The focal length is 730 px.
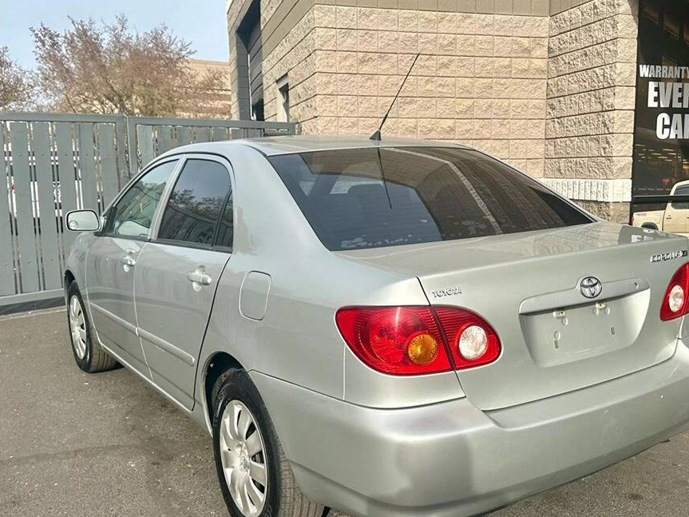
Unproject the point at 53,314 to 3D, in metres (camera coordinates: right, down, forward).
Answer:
(-3.18, 0.61, 8.29)

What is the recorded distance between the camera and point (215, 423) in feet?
10.7

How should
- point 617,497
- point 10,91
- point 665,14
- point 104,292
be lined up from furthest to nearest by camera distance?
point 10,91, point 665,14, point 104,292, point 617,497

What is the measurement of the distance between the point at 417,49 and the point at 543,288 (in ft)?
21.7

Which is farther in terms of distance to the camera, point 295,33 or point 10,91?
point 10,91

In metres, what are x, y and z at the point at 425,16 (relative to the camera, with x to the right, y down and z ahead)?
(0.97, -2.85, 8.64)

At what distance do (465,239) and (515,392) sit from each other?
2.37ft

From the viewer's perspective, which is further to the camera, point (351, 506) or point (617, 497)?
point (617, 497)

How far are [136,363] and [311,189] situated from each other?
189 cm

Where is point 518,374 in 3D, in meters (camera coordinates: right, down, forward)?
(0.60, 0.40, 2.50)

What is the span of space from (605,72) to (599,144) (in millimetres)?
767

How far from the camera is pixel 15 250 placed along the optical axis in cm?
804

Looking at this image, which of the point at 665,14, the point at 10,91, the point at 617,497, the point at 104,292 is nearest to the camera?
the point at 617,497

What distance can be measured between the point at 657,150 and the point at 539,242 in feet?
18.5

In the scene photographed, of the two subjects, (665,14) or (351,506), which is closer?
(351,506)

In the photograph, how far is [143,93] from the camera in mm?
35877

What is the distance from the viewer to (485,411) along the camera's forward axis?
2.44m

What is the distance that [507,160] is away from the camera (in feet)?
29.5

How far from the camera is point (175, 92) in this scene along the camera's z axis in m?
36.9

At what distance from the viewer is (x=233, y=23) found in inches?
703

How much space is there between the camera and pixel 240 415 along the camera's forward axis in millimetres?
3095

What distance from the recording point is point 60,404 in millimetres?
5071

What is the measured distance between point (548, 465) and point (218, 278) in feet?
5.18
